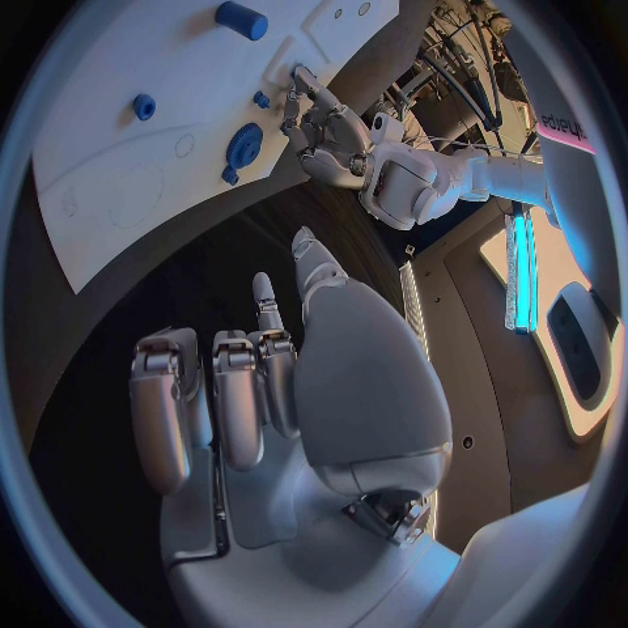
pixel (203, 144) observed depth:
14.2 cm
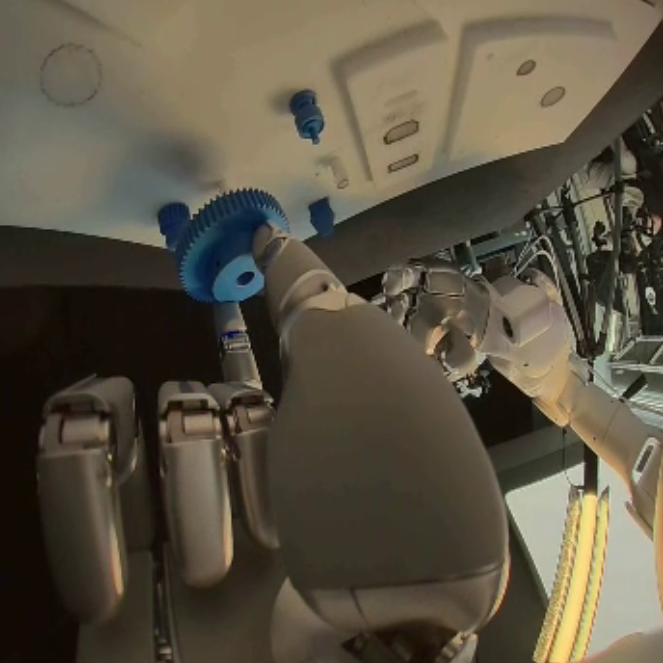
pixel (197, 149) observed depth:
11.2 cm
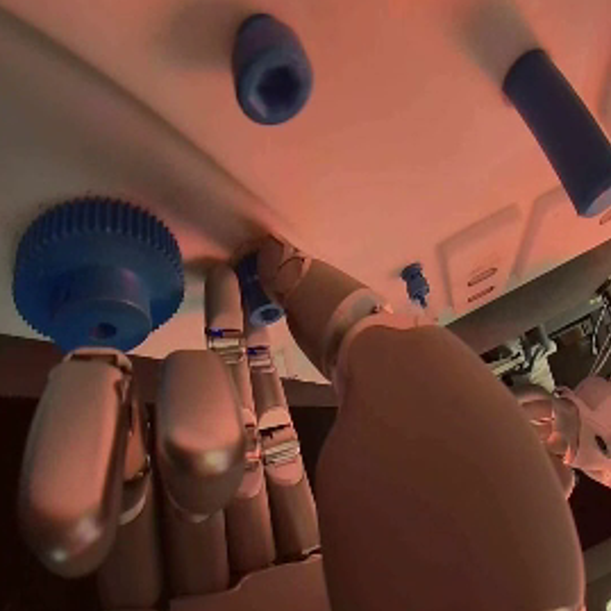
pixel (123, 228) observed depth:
8.1 cm
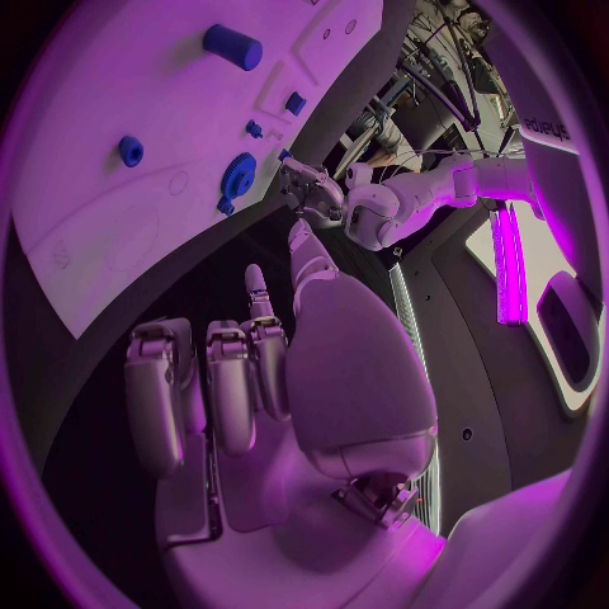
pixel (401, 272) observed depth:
215.0 cm
